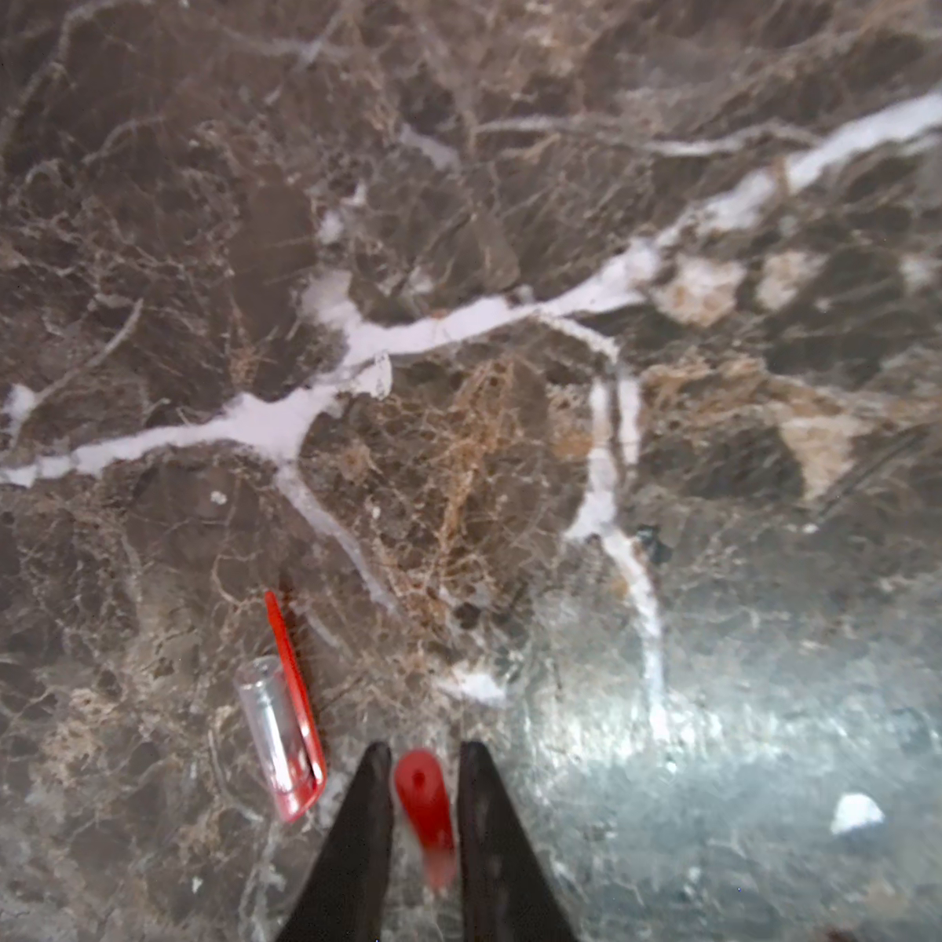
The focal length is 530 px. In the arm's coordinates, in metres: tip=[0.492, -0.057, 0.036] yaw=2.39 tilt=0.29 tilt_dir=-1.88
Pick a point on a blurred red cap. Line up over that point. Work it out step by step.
Blurred red cap: pixel (423, 794)
Spot straight below the gripper: (439, 690)
Error right in the picture ≈ -0.004 m
Error up in the picture ≈ -0.025 m
Picture right, in the arm's axes = (cos(yaw), sin(yaw)) = (cos(2.39), sin(2.39)) = (-0.731, 0.683)
Picture up, in the arm's axes = (-sin(yaw), cos(yaw)) = (-0.683, -0.731)
Move = error right × picture right + error up × picture up = -0.004 × (-0.731, 0.683) + (-0.025) × (-0.683, -0.731) = (0.020, 0.016) m
New position = tip + move = (0.492, -0.057) + (0.020, 0.016) = (0.512, -0.041) m
Length of the move = √(0.020² + 0.016²) = 0.026 m
Lined up to begin with (within 0.02 m)? 0.026 ≥ 0.02, so no
